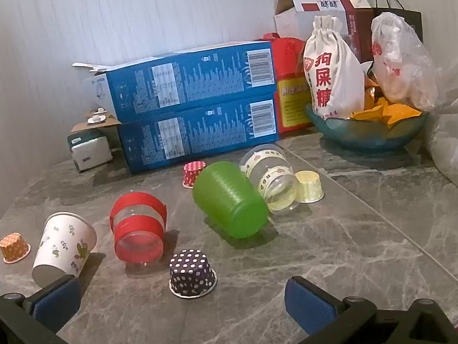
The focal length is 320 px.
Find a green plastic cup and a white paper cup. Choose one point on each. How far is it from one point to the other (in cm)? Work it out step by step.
Green plastic cup: at (224, 193), depth ≈ 36.6 cm
White paper cup: at (68, 240), depth ≈ 35.1 cm
Difference in the image plane ≈ 18.6 cm
Depth difference = 36.6 − 35.1 = 1.5 cm
Distance = √(difference in the image plane² + depth difference²) = √(18.6² + 1.5²) = 18.7 cm
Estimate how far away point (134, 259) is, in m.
0.36
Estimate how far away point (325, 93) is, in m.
0.48
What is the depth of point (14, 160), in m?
0.80
